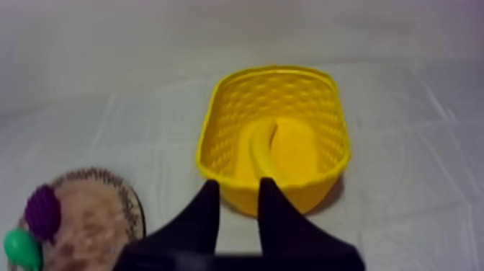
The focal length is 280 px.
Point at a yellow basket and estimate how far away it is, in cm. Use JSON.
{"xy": [283, 93], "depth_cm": 45.9}
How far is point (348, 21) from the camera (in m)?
0.541
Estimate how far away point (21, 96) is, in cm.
64.9
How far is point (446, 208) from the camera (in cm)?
33.5
